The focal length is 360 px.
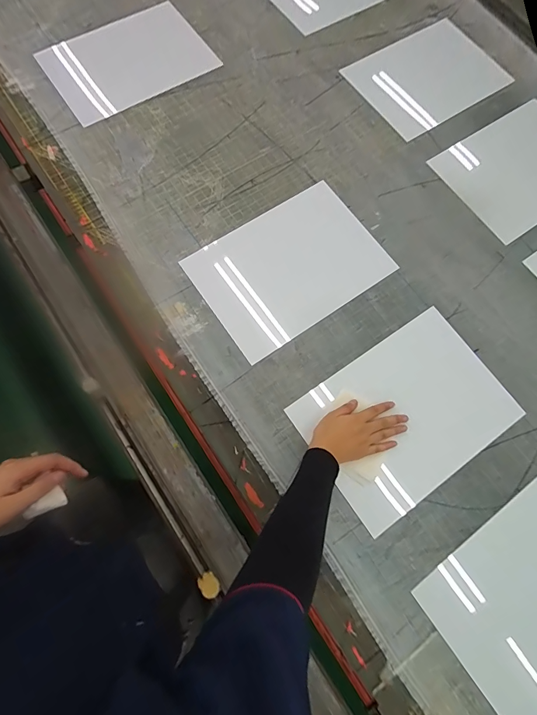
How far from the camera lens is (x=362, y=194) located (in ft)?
2.469

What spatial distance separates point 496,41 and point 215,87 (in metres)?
0.683

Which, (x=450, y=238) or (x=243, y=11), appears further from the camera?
(x=243, y=11)

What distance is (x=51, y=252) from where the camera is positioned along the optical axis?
0.693 m

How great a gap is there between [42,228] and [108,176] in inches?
6.67

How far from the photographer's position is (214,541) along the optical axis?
55.6 centimetres

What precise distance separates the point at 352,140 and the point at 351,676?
3.756 feet

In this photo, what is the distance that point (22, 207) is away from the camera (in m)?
0.691

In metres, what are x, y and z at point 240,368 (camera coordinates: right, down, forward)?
(-0.050, 0.020, 0.647)

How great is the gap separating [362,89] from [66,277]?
75.8 centimetres

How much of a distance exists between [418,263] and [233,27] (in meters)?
0.733

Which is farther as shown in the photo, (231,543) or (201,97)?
(201,97)

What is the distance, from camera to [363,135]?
2.563 feet

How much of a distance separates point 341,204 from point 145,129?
450mm

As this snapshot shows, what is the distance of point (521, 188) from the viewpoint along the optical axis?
30.00 inches

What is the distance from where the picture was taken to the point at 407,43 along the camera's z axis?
85.1cm

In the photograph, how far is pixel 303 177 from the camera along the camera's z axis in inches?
29.82

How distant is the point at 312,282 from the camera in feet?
2.431

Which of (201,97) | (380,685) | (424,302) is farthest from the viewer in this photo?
(201,97)

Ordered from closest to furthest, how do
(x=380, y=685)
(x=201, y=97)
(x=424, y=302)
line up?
(x=380, y=685) < (x=424, y=302) < (x=201, y=97)

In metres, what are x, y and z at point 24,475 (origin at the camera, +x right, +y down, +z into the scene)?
(-0.265, 0.128, 0.393)

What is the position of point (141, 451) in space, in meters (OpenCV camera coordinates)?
(-0.196, 0.145, 0.558)
